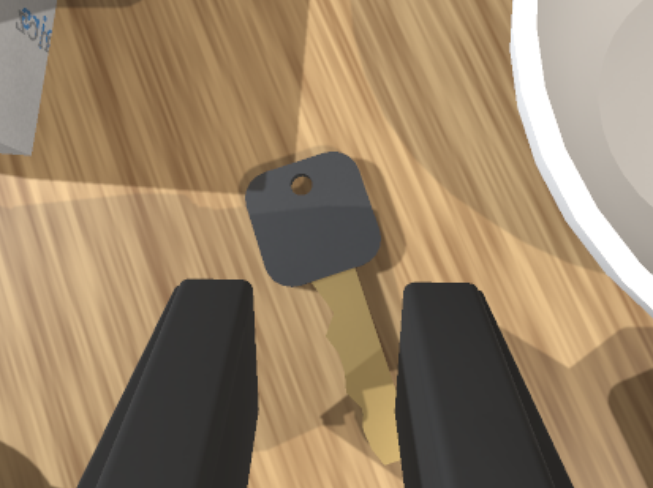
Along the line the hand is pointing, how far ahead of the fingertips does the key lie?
about 20 millimetres

